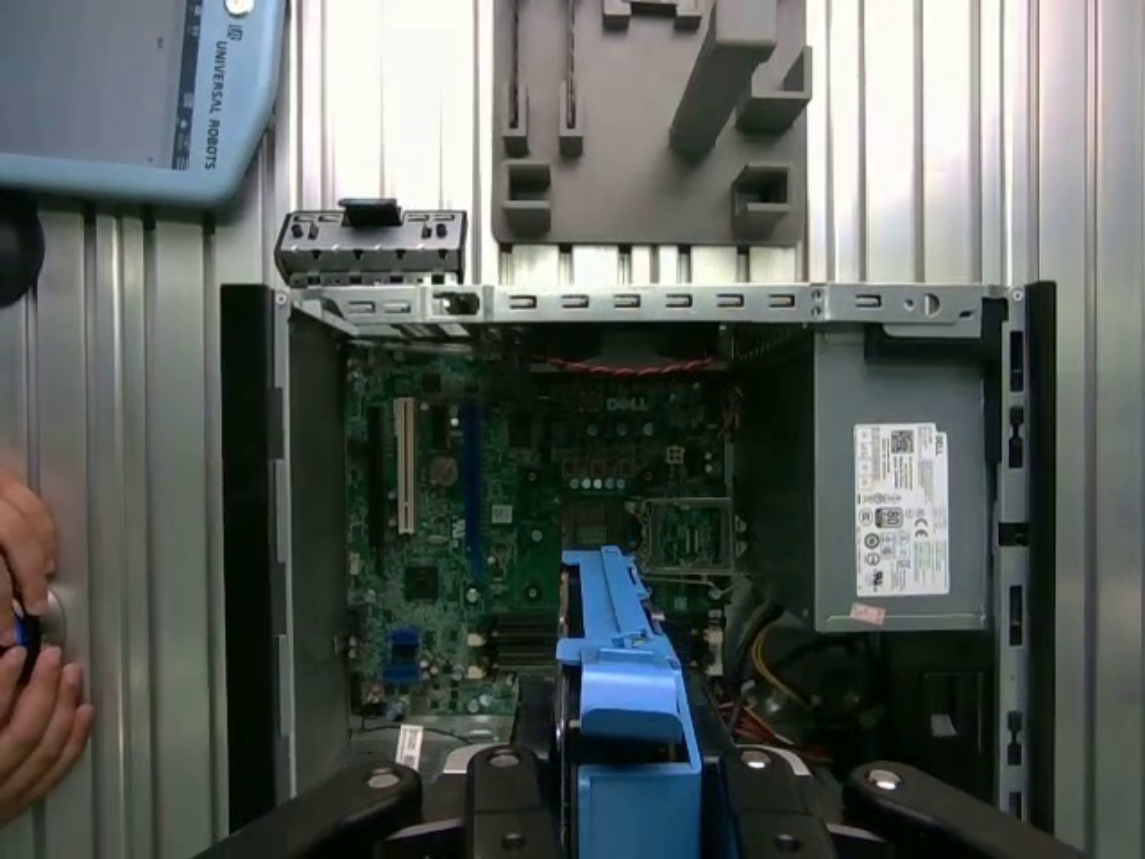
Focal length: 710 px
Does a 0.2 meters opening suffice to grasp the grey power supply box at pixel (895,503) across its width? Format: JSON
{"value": true}
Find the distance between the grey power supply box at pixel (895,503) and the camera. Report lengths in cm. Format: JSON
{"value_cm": 31.7}
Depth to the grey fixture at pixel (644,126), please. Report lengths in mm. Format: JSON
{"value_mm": 464}
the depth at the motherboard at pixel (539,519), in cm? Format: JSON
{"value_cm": 45.6}
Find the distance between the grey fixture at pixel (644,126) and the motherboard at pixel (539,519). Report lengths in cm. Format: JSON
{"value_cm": 26.7}
